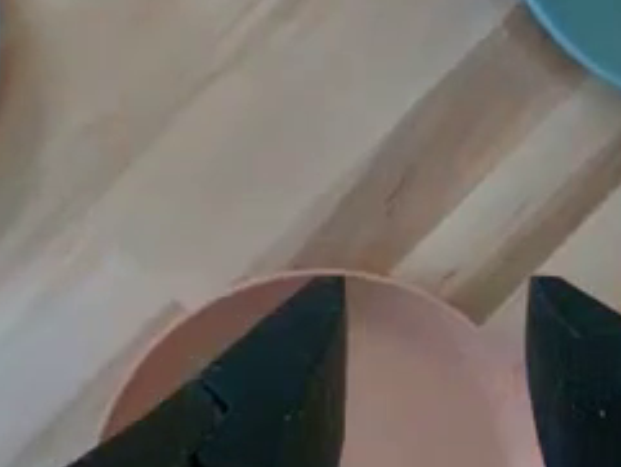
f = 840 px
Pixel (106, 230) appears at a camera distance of 35.4 centimetres.
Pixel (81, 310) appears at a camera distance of 35.6 centimetres.
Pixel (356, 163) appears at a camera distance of 35.4 centimetres.
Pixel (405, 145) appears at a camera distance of 35.4 centimetres.
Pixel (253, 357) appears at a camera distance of 8.1 centimetres.
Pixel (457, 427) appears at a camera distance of 36.2 centimetres.
